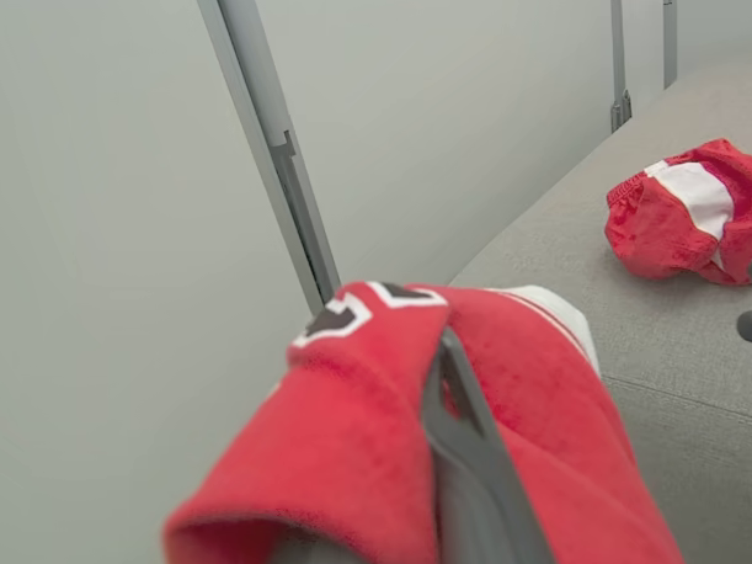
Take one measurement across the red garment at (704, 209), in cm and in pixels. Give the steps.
Real span ≈ 11.9 cm
Edge pixels: (686, 151), (728, 283)
Apparent span = √((728 − 686)² + (283 − 151)²) = 139 px
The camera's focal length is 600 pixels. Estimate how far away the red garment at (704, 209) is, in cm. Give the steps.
Depth = focal length × real span ÷ apparent span = 600 × 11.9 ÷ 139 = 51.4 cm
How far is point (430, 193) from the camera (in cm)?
105.3
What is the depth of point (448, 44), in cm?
102.3
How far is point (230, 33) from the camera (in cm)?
71.4
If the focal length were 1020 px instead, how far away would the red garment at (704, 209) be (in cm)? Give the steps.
Depth = focal length × real span ÷ apparent span = 1020 × 11.9 ÷ 139 = 87.3 cm
